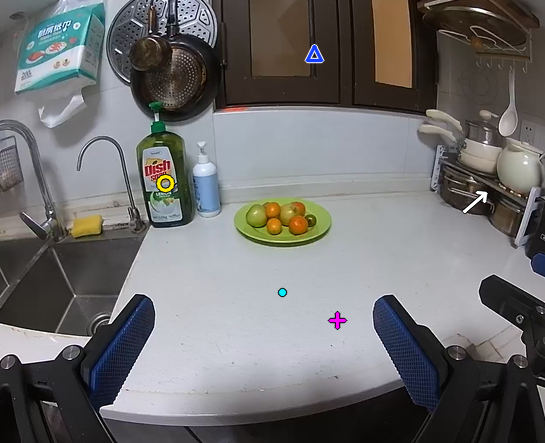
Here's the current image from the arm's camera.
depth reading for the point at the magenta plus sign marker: 0.355 m
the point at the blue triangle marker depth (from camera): 0.651 m
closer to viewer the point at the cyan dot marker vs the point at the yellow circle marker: the point at the cyan dot marker
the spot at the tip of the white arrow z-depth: 0.609 m
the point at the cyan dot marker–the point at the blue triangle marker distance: 0.655 m
